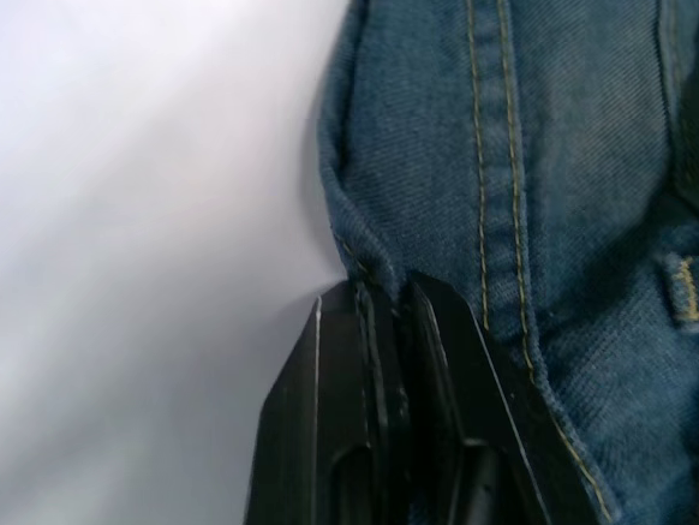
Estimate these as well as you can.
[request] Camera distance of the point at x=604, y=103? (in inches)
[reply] Approx. 4.3 inches
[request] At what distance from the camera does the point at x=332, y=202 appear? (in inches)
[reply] Approx. 3.6 inches
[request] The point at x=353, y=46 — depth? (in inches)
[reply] Approx. 4.1 inches
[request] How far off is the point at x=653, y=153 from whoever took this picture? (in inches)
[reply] Approx. 4.3 inches
